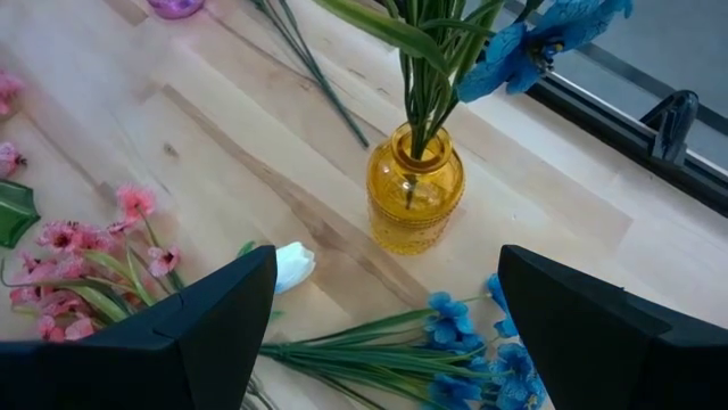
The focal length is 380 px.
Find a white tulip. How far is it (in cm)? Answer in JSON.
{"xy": [294, 256], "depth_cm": 29.1}
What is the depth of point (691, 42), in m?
1.482
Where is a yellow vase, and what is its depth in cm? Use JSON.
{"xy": [415, 188], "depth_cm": 22.7}
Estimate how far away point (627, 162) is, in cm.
34.5
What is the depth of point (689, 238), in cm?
31.5
